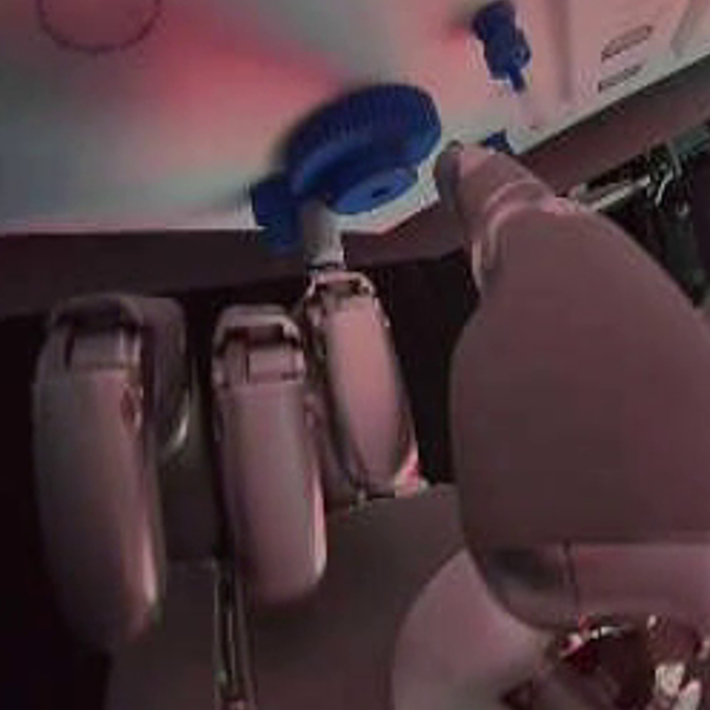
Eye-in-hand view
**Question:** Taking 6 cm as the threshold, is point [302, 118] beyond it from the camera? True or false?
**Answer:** true

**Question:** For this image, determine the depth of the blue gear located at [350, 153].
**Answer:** 12.4 cm

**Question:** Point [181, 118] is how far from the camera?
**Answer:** 9.4 cm

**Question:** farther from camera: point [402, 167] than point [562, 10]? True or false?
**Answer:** true

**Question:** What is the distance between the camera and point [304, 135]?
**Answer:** 12.0 cm

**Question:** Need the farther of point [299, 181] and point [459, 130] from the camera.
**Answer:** point [459, 130]

